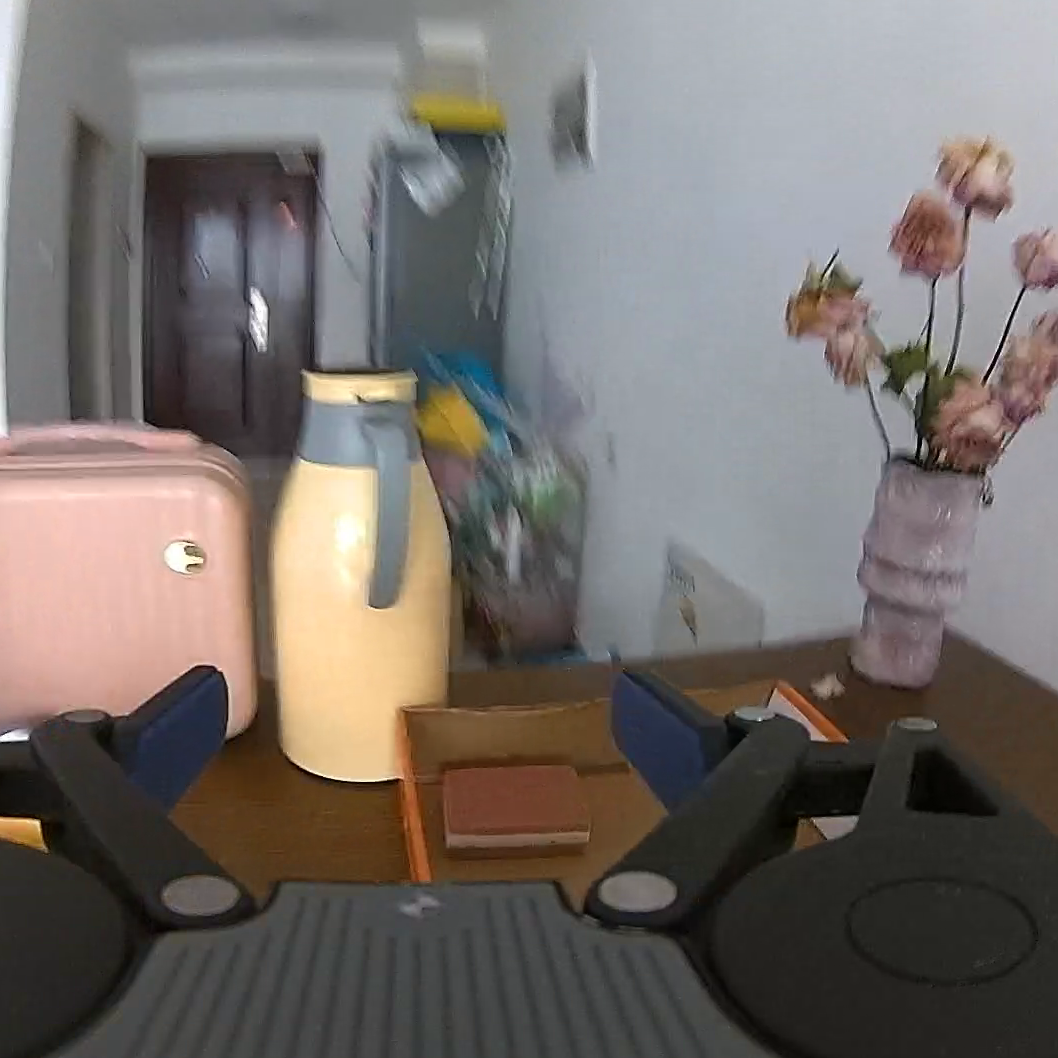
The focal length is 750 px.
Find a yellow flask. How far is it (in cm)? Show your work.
Location: (361, 574)
Edge pixels: (270, 576), (450, 576)
Apparent span = 450 - 270 = 180 px
True span ≈ 13.4 cm
Depth = focal length * true span / apparent span = 750 * 13.4 / 180 = 55.8 cm
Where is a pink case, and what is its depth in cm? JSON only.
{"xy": [71, 578], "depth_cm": 51.7}
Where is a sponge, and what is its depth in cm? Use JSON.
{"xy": [514, 810], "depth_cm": 48.2}
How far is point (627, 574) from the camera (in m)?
1.954
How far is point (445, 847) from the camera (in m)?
0.484
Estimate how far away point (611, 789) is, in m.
0.546
